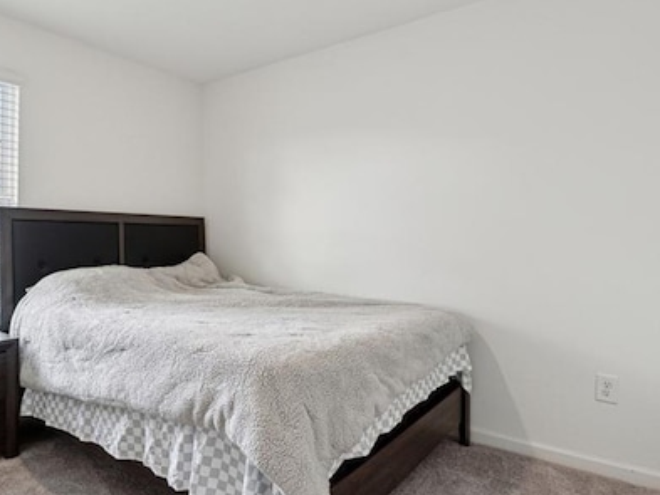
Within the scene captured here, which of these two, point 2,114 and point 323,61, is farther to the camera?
point 323,61

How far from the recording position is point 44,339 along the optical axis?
2119 mm

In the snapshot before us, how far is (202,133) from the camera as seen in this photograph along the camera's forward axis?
12.7 ft

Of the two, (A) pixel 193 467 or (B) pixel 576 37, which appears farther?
(B) pixel 576 37

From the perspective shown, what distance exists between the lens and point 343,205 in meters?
3.15

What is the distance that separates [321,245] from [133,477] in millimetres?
1774

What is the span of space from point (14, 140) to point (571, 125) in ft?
9.66

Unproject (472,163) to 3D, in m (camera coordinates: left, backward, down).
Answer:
(-0.74, -2.74, -0.45)

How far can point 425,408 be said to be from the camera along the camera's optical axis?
2.29 m

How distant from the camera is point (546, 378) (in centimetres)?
256

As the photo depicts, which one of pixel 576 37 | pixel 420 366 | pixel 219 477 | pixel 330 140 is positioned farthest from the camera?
pixel 330 140

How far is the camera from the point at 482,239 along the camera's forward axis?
2703 millimetres

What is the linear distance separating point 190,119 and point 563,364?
3.00 meters

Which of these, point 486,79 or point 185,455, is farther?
point 486,79

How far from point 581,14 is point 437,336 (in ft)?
5.42

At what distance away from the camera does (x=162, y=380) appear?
1.61 meters

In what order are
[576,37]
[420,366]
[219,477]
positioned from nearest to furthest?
[219,477] → [420,366] → [576,37]

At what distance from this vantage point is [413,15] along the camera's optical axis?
285 centimetres

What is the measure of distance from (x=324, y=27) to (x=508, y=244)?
162 cm

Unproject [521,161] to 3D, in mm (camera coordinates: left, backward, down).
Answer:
(-936, -2612, -430)

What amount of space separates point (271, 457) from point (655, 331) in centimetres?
188

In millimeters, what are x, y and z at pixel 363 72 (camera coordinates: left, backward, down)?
(-190, -3088, -1086)

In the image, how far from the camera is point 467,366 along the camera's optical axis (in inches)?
104
